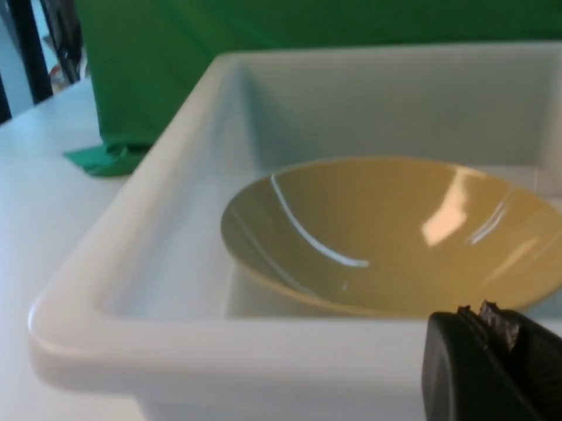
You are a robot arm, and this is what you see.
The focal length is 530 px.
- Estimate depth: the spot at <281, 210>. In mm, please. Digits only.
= 403
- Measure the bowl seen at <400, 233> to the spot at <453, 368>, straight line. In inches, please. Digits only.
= 13
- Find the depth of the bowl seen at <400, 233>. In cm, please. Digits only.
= 43
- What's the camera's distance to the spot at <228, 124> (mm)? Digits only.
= 470
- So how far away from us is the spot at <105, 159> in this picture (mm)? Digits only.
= 688
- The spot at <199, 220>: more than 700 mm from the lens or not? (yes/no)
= No.
